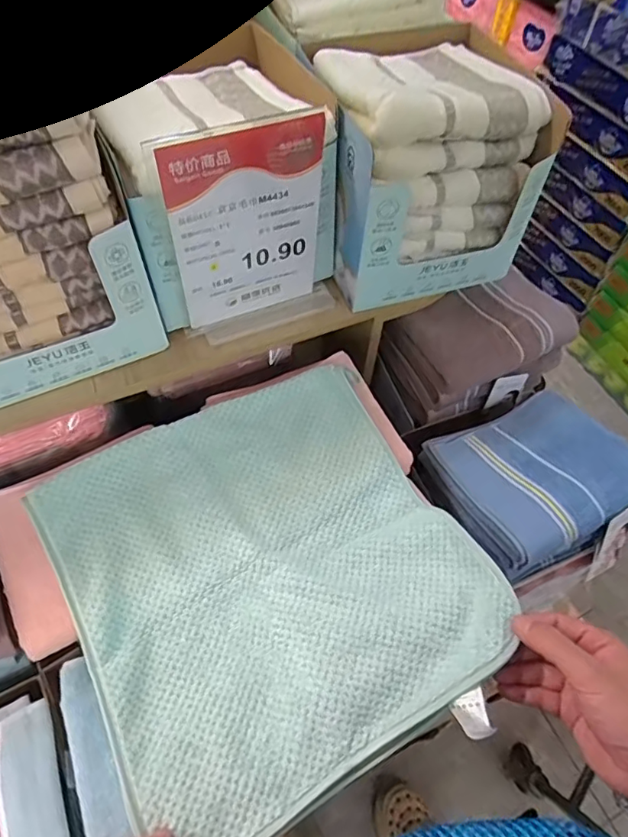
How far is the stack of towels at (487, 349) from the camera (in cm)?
67.6
